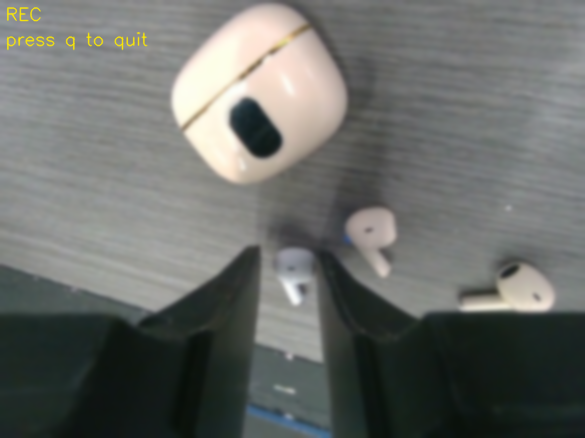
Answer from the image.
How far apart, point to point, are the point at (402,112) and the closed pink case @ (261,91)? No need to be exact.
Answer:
5 cm.
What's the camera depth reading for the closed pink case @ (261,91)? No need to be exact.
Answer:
10 cm.
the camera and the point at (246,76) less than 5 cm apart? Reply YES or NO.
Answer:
NO.
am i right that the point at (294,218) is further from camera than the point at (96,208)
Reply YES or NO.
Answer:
NO.
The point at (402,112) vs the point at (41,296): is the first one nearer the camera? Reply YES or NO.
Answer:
YES.
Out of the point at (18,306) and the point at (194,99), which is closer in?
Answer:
The point at (194,99).
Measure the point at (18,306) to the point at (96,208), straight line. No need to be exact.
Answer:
13 cm.
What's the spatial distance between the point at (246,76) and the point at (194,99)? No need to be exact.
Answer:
2 cm.
